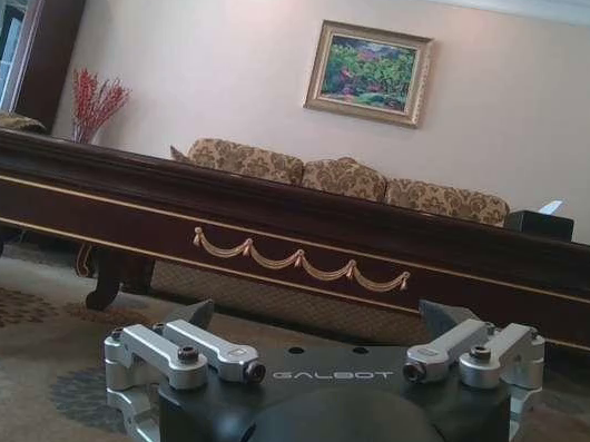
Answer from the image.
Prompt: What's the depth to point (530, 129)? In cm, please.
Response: 294.8 cm

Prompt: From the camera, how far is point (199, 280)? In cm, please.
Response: 207.7 cm

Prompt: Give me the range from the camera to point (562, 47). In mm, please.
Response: 2973 mm

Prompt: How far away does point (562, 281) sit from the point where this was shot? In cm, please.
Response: 86.4 cm

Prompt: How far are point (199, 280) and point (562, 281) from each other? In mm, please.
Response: 1569 mm

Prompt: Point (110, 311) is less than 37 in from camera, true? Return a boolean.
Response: false

